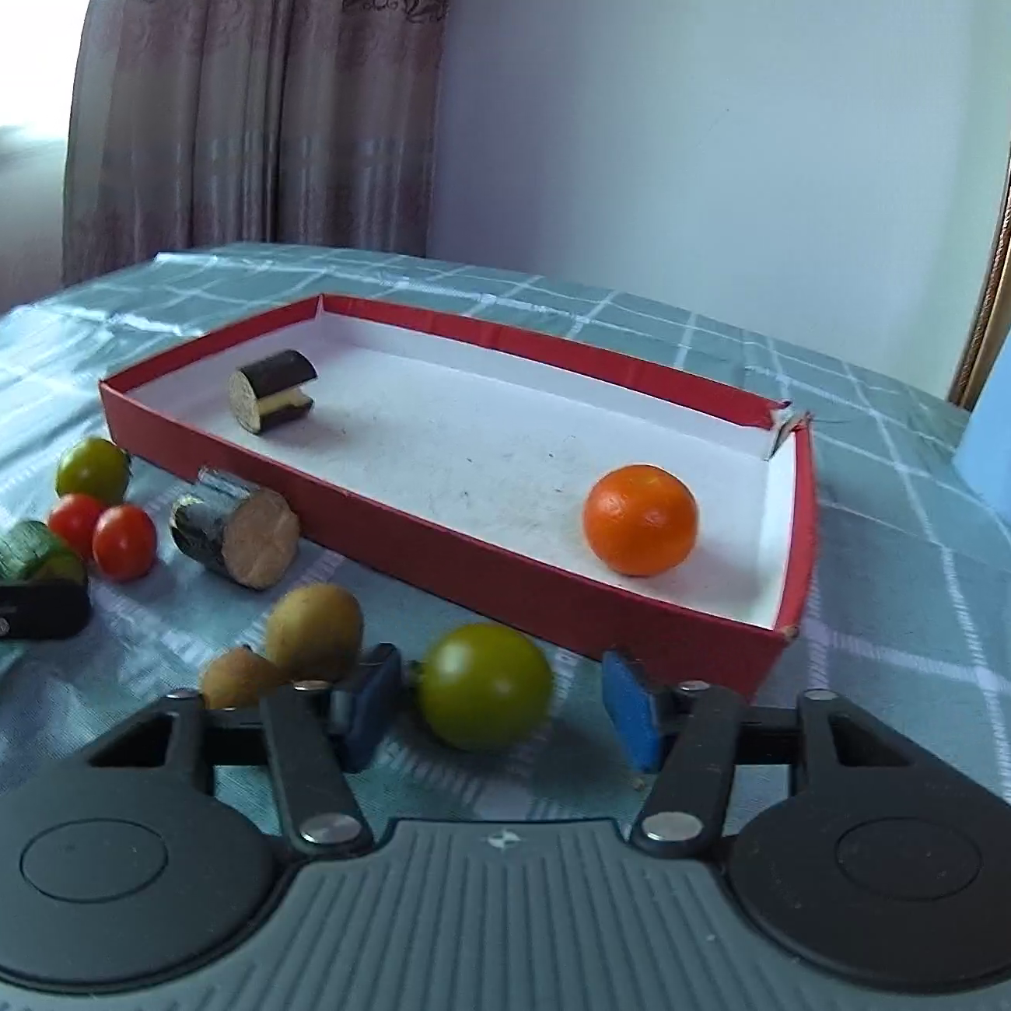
If a zoomed-in crop is centered on the green tomato at (484, 682) and I want it on the orange fruit at (640, 517) instead, which way do I slide the crop, right or left?
=> right
Sorting objects by depth in ascending order, with depth measured from the camera, which comes last, the green tomato at (484, 682) or the orange fruit at (640, 517)?
=> the orange fruit
Which way in the image should the orange fruit at (640, 517) be dragged so it ends up nearer the green tomato at (484, 682), left or right?
=> left
